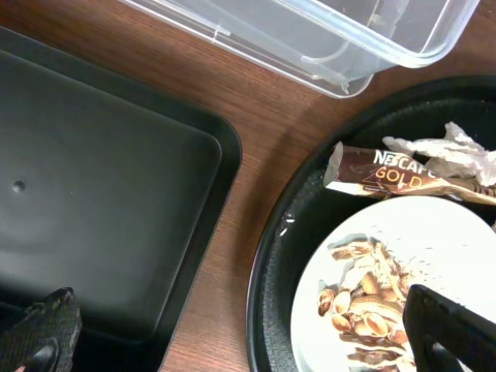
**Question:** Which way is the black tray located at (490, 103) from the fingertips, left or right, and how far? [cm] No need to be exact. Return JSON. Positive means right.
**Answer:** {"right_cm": 21}

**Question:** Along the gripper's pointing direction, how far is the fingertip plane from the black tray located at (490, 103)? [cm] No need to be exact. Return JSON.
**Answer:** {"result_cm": 21}

